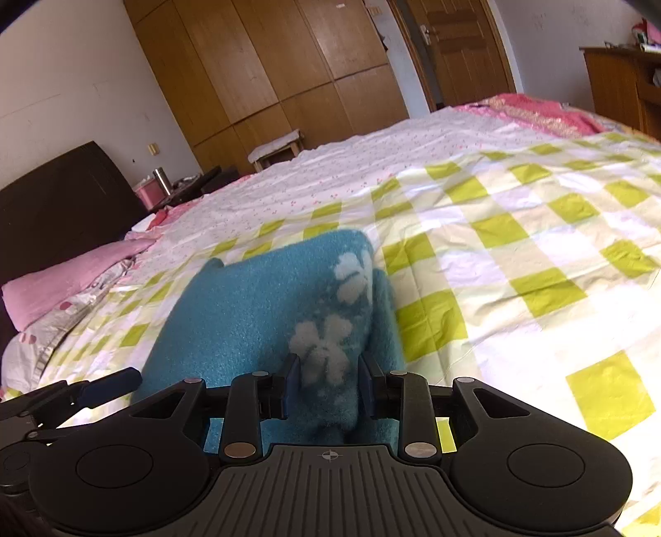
How far off is pixel (317, 31) from whoever took this picture? Tell me briefly. Answer: Pixel (317, 31) is at a depth of 1.60 m.
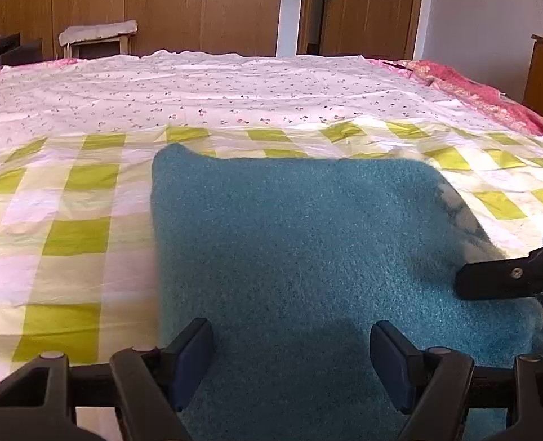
How far off is pixel (317, 222) from whoever took this picture? Tell me briefly. Answer: Pixel (317, 222) is at a depth of 0.23 m.
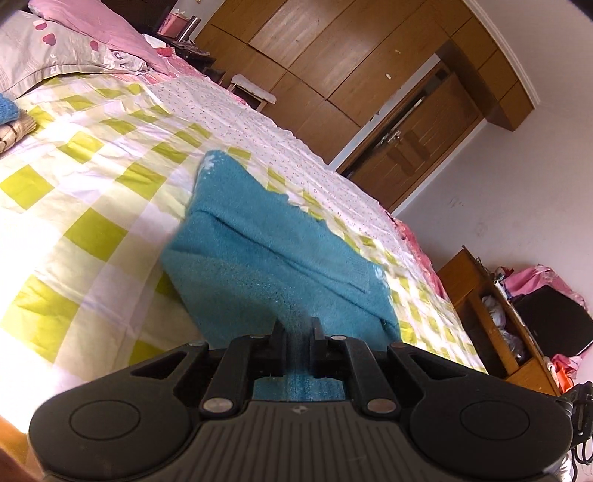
How far off is pixel (397, 115) from whoever took this picture? Tell me briefly. Answer: Pixel (397, 115) is at a depth of 2.74 m.
